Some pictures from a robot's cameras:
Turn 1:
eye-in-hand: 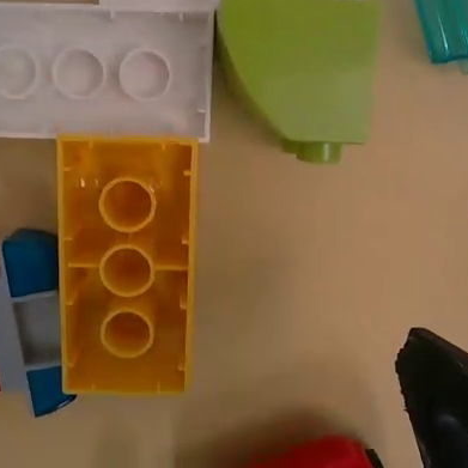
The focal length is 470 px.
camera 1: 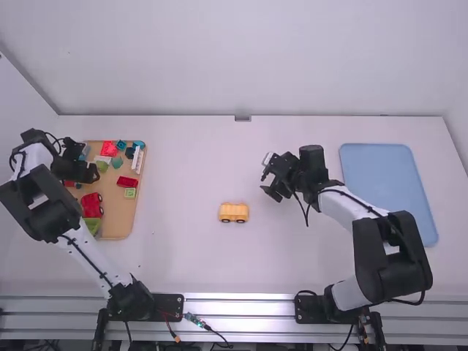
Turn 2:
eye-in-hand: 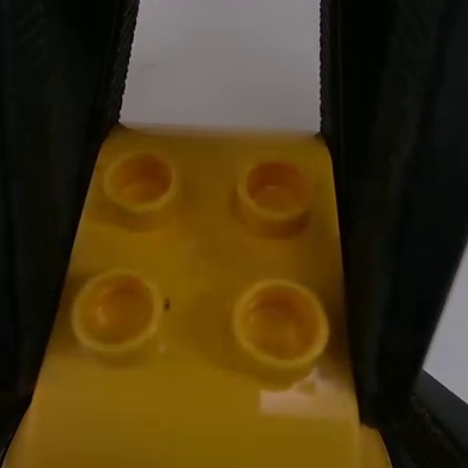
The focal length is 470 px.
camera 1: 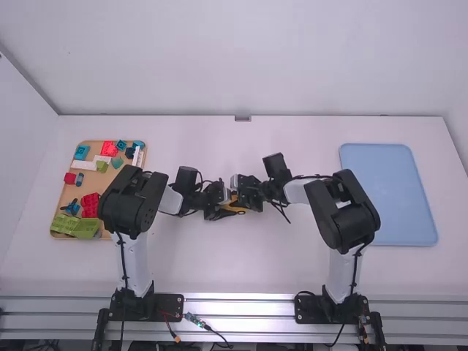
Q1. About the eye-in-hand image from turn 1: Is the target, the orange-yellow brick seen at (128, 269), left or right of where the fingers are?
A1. Left

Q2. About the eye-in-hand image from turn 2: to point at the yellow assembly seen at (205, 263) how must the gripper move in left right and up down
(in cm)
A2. Right by 0.1 centimeters; up by 4.0 centimeters

